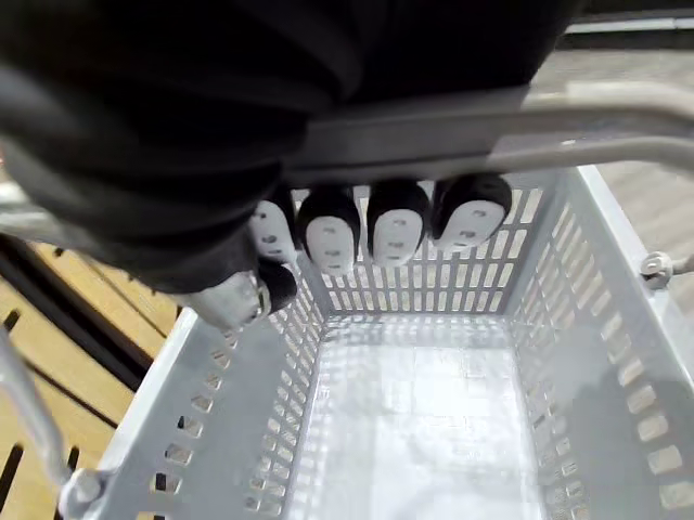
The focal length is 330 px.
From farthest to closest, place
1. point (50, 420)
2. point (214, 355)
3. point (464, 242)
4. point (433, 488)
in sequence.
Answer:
point (433, 488), point (214, 355), point (50, 420), point (464, 242)

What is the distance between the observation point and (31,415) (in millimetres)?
129

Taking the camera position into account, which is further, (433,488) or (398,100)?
(433,488)

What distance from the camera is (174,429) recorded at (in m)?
0.174

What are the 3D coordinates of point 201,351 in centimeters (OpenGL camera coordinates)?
(-8.3, -4.8, -19.8)

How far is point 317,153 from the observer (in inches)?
2.97

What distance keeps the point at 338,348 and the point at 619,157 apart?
0.342m

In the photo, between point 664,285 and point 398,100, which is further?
point 664,285

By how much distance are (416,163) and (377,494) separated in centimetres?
31.7

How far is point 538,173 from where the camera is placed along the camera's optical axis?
0.719 feet

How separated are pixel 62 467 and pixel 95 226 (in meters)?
0.129

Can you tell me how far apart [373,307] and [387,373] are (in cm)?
7.7

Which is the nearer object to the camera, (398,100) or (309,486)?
(398,100)

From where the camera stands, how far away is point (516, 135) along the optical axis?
0.220 feet

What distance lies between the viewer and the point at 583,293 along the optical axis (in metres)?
0.193

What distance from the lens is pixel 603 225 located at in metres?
0.174

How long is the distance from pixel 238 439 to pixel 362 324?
201mm

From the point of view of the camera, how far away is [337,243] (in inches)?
3.64

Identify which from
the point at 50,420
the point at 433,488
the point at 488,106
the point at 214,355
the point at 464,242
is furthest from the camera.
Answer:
the point at 433,488

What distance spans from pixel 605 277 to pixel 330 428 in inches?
10.81

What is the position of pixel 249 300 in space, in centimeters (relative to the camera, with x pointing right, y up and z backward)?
(-2.6, -0.8, -9.7)

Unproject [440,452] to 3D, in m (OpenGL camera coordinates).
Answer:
(0.096, -0.169, -0.307)

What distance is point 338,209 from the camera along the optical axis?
0.276 feet
